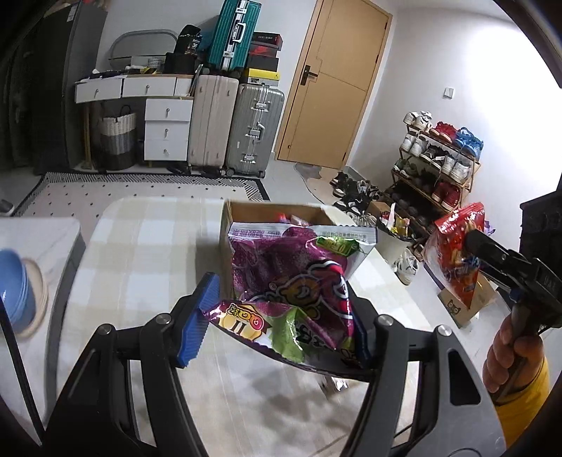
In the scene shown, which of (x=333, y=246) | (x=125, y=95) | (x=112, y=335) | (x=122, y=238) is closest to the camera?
(x=112, y=335)

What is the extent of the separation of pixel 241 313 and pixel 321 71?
9.782 ft

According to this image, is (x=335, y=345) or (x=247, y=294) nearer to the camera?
(x=335, y=345)

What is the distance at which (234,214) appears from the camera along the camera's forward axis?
42.3 centimetres

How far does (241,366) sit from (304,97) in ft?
9.357

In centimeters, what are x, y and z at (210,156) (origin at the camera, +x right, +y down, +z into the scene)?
(-63.9, -61.3, 184.2)

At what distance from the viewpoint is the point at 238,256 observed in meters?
0.109

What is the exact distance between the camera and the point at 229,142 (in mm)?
1809

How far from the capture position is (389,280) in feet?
1.627

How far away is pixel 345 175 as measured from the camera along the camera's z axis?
8.562 feet

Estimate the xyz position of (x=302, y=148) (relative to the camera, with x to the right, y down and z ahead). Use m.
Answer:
(0.314, -1.036, 2.878)

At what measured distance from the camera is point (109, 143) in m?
1.382

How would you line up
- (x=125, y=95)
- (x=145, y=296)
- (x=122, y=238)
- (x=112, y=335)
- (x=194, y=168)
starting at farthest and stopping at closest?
1. (x=194, y=168)
2. (x=125, y=95)
3. (x=122, y=238)
4. (x=145, y=296)
5. (x=112, y=335)

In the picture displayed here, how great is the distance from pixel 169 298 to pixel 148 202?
32.3 centimetres

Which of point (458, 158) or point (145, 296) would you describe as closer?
point (145, 296)

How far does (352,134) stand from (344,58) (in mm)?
1195

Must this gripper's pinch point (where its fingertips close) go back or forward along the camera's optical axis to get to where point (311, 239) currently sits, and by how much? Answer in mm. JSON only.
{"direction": "back", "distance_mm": 31}

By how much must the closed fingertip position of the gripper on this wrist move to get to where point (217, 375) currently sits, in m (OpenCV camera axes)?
(-0.086, 0.179, 0.106)

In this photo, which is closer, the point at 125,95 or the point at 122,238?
the point at 122,238

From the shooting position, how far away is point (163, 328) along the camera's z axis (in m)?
0.065

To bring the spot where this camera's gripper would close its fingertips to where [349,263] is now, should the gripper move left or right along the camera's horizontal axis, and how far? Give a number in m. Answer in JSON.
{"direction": "right", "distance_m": 0.034}

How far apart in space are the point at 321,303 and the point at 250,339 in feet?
0.111

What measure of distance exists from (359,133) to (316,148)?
776 mm

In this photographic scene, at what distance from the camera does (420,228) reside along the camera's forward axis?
1.752 m

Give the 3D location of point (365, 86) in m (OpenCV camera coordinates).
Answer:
(1.248, -1.997, 2.506)

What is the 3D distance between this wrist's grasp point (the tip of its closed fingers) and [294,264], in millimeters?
38

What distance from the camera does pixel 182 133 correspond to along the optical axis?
1.643m
